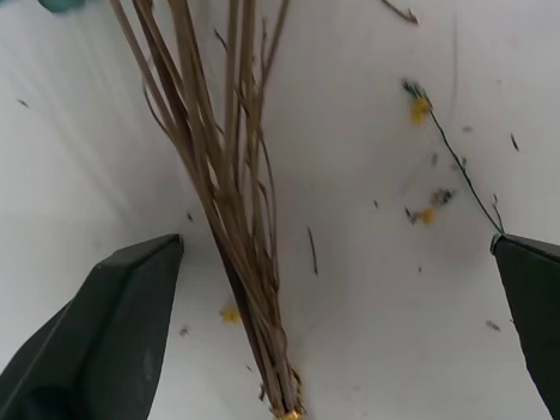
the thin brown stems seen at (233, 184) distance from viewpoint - 10 centimeters
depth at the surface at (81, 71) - 10 centimeters
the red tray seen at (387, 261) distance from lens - red tray not visible
